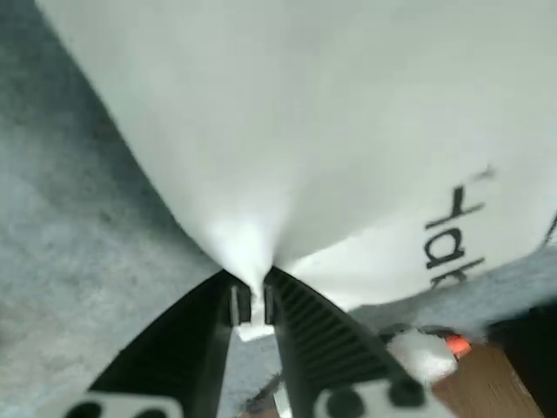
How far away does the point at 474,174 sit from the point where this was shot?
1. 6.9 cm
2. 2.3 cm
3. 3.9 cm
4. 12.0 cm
4. 12.0 cm
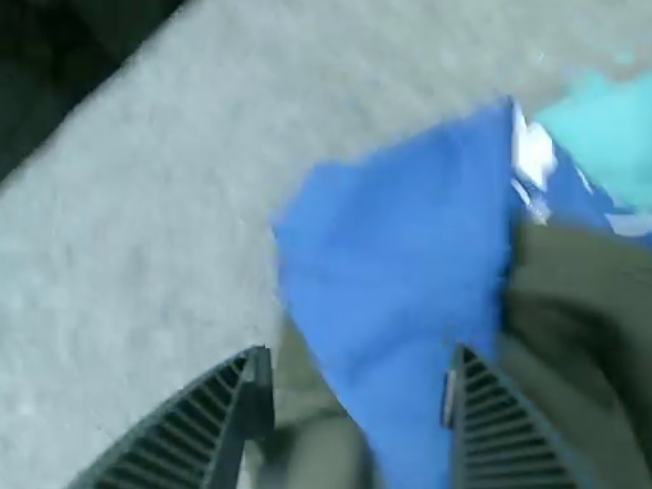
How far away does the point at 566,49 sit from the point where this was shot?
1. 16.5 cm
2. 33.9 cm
2. 33.9 cm
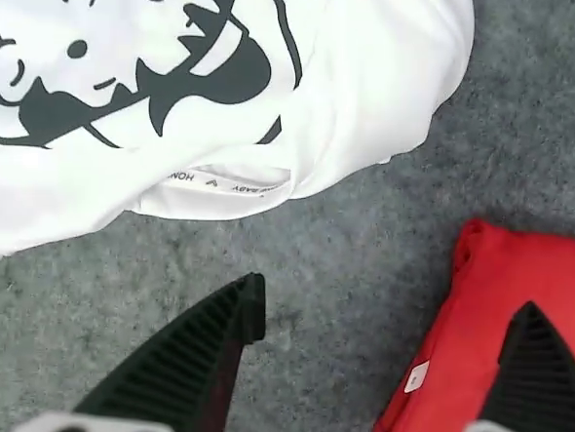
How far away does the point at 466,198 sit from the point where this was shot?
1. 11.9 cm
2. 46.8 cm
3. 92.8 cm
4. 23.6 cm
4. 23.6 cm
